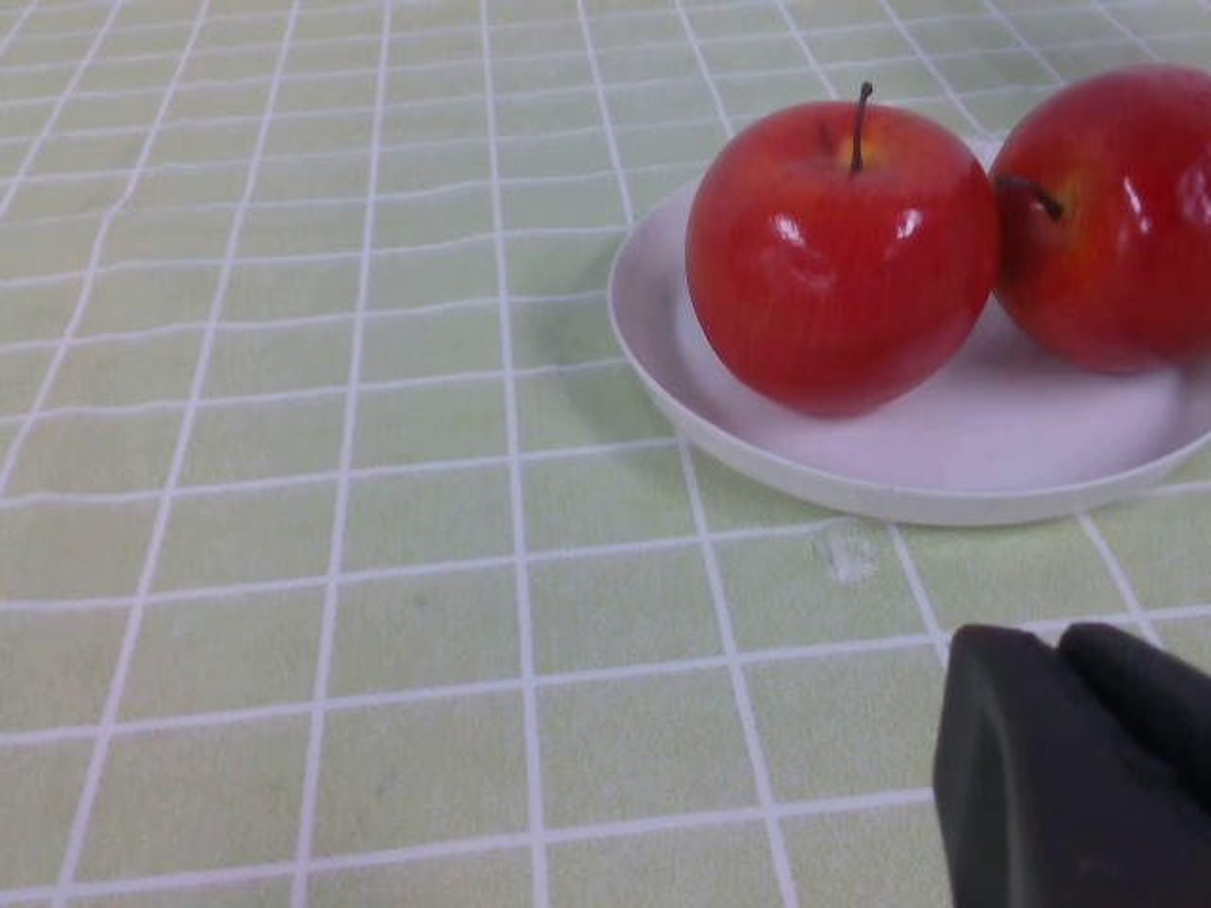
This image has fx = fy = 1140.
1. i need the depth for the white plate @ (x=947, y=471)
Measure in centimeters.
30.3 centimetres
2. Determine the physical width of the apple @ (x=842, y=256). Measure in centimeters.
7.9 centimetres
